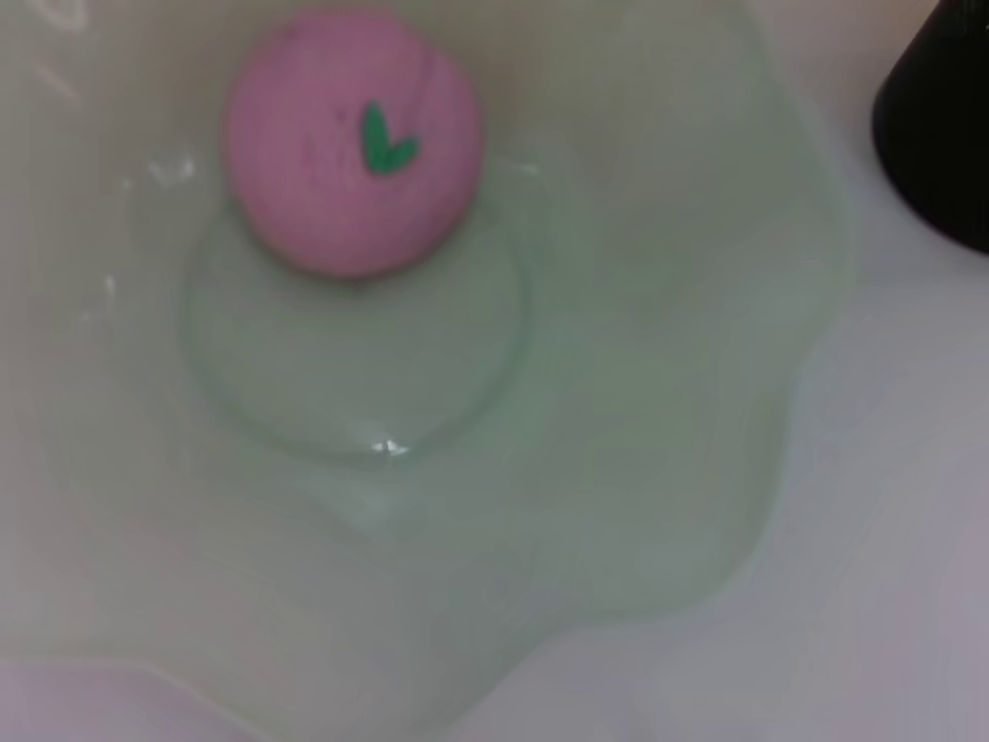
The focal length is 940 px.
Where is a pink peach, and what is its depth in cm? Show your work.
Location: (353, 142)
Endpoints: (246, 65), (453, 225)
Size in pixels = √((453 - 246)² + (225 - 65)²) = 262 px
Physical size ≈ 6.3 cm
Distance from the camera = focal length · physical size / size in pixels = 940 · 6.3 / 262 = 22.6 cm
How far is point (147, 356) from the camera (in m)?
0.241
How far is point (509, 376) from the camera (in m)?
0.248
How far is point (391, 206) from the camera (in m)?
0.230
